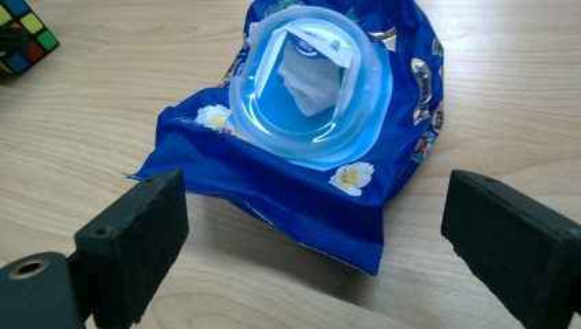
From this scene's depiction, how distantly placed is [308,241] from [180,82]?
0.611 ft

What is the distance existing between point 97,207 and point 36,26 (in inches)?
9.74

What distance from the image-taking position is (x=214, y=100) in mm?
181

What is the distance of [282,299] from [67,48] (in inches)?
13.73

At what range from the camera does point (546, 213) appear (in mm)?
67

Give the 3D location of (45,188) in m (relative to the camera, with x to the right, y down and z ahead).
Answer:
(-0.166, 0.016, 0.201)

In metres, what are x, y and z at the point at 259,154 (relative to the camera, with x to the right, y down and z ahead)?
(-0.012, -0.004, 0.125)

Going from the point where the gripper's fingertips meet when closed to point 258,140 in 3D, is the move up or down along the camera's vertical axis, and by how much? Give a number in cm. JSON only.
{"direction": "up", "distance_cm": 1.9}

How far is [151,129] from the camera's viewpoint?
8.47 inches

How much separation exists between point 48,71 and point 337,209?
333 mm

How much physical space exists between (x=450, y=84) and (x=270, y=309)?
170mm

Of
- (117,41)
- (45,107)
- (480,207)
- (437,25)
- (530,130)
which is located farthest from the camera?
(117,41)

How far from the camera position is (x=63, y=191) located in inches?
7.72

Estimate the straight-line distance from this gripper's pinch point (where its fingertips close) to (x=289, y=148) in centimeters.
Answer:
4.6

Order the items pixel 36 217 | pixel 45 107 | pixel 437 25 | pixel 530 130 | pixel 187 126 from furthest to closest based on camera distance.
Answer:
pixel 45 107
pixel 437 25
pixel 36 217
pixel 530 130
pixel 187 126

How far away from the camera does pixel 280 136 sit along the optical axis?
0.515ft

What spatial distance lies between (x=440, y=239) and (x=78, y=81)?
0.32m

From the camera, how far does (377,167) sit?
12.2 centimetres

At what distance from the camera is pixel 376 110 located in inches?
6.66

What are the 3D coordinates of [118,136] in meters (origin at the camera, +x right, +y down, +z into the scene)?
(-0.125, -0.020, 0.217)

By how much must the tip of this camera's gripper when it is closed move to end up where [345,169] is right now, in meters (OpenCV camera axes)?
(0.017, -0.004, 0.022)

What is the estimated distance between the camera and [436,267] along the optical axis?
0.13 meters

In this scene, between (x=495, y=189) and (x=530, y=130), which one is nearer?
(x=495, y=189)

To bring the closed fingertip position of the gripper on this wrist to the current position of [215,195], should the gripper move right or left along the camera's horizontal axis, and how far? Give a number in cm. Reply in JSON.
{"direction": "left", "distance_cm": 4.1}

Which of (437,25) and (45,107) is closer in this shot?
(437,25)

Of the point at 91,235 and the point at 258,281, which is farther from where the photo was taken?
the point at 258,281

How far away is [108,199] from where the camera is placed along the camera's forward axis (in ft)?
0.61
